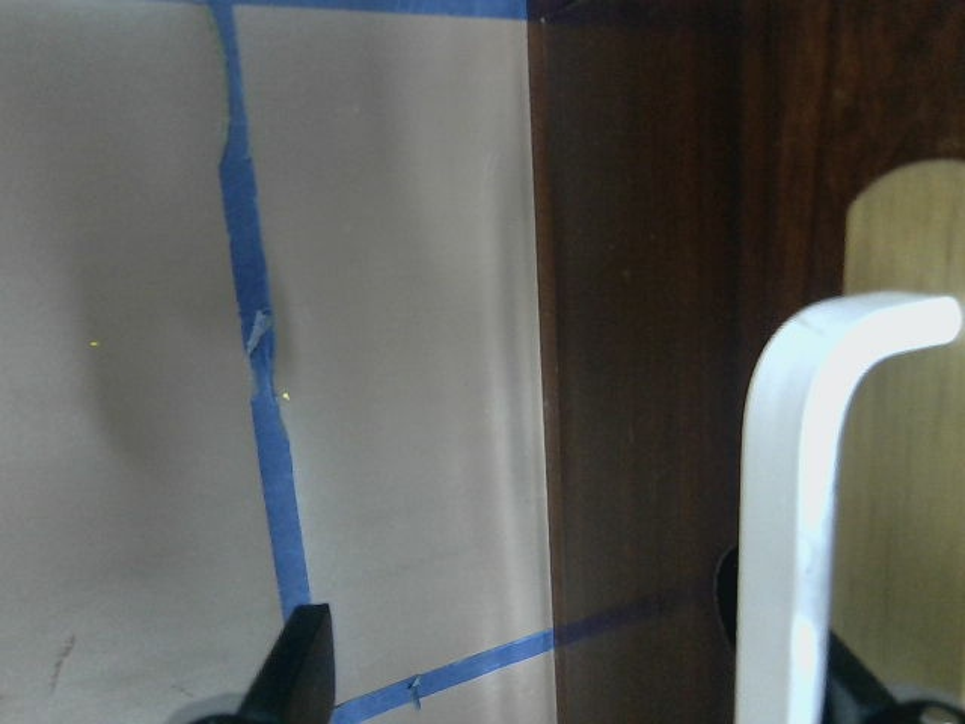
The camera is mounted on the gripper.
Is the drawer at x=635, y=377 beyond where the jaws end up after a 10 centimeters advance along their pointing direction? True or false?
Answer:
False
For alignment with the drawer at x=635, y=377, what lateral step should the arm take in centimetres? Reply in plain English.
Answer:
The sideways correction needed to align the end effector with the drawer at x=635, y=377 is 3.2 centimeters to the right.
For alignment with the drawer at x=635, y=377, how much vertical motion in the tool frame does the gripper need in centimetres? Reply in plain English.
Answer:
According to the wrist camera, the drawer at x=635, y=377 sits relative to the claw's center line at 4.8 centimeters up.
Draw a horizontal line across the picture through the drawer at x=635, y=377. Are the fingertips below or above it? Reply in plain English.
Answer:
The fingertips appear below the drawer at x=635, y=377 in the picture.
